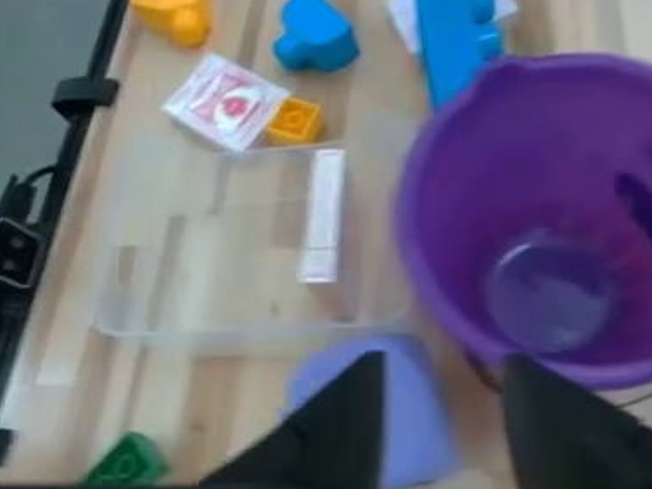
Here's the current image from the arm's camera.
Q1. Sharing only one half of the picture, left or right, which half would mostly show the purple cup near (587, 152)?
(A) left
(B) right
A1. B

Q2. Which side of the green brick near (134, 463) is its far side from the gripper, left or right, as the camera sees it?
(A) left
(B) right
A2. A

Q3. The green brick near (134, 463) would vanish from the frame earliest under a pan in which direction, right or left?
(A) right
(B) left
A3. A

